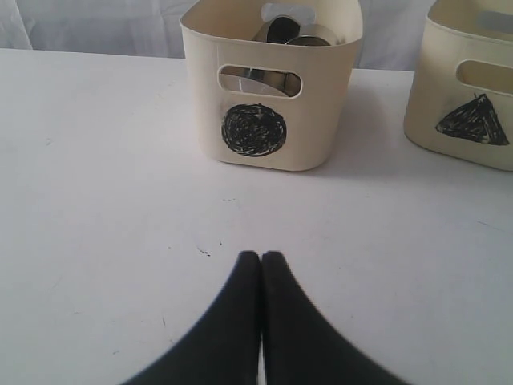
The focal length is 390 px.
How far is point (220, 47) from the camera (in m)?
0.351
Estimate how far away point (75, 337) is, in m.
0.267
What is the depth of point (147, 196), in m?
0.393
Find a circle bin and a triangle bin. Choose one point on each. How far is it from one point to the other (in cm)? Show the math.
Circle bin: at (321, 121), depth ≈ 39.4 cm
Triangle bin: at (472, 97), depth ≈ 40.5 cm
Difference across the image ≈ 15.6 cm
Depth difference = 40.5 - 39.4 = 1.1 cm
Distance = √(difference across the image² + depth difference²) = √(15.6² + 1.1²) = 15.6 cm
